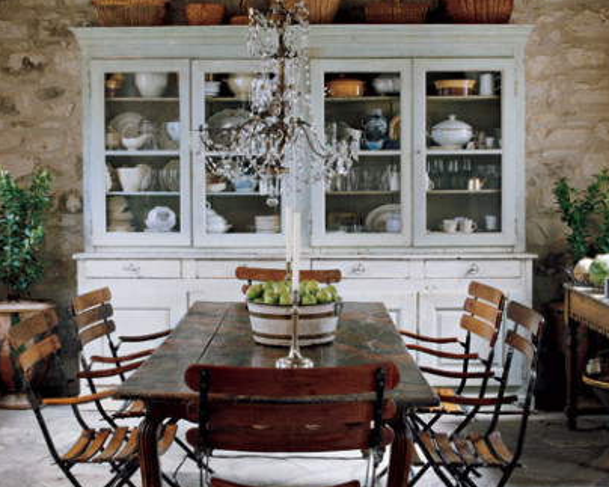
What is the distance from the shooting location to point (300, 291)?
4.04 m

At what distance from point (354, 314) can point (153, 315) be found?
192cm

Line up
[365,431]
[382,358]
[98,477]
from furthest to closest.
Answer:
[98,477]
[382,358]
[365,431]

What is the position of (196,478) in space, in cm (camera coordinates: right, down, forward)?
(-55, 119, 471)

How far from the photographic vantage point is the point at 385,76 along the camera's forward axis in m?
6.35

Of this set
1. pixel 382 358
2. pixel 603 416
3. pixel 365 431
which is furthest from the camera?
pixel 603 416

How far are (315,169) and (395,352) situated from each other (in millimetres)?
2550

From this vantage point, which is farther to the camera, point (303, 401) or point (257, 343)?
point (257, 343)

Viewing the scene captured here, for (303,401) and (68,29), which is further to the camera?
(68,29)

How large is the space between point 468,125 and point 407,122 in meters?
0.41

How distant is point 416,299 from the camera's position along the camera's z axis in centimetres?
618

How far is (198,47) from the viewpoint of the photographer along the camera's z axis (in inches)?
249

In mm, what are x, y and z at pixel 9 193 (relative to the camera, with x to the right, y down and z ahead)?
(-1938, -326, 6163)

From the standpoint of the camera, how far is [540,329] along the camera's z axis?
354 cm

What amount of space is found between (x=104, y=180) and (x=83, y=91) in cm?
61

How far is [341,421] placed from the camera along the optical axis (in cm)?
281

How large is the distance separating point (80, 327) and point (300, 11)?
2.66 metres

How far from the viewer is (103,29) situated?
622cm

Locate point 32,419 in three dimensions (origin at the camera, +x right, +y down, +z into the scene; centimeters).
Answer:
(-171, 111, 585)

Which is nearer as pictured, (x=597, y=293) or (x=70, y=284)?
(x=597, y=293)

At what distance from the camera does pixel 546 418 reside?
238 inches

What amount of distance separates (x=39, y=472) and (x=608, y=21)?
15.8ft

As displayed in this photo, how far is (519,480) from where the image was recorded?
4728 mm
